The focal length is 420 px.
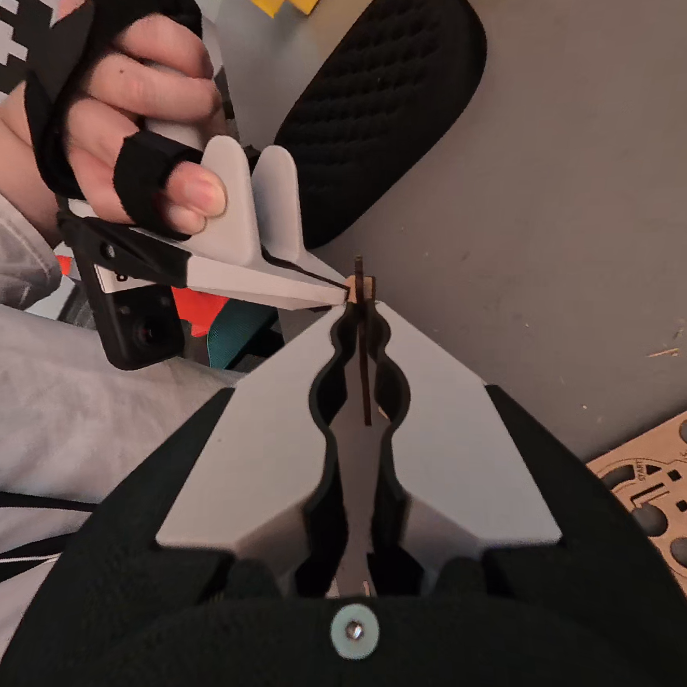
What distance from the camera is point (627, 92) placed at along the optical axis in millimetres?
174

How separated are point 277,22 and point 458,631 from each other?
51.3cm

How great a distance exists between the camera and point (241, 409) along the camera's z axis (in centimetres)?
9.0

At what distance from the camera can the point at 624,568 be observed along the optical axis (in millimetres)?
59

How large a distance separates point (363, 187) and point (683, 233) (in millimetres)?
176

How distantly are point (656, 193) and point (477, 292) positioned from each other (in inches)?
3.29

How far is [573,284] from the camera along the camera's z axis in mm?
180

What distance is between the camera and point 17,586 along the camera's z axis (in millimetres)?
255

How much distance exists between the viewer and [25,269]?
363 millimetres

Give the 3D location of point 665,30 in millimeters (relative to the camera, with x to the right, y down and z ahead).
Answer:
(135, -131, 166)

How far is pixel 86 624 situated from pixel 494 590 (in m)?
0.06

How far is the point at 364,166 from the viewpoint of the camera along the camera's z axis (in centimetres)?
26.5

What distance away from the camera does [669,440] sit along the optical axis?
0.473 feet

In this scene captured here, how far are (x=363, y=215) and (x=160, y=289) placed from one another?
0.14 metres

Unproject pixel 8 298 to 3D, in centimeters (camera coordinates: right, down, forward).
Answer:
(-27.9, -3.9, 36.5)

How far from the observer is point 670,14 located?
166mm

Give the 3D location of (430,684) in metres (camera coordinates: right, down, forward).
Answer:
(0.010, 0.037, 0.046)

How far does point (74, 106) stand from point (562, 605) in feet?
0.75
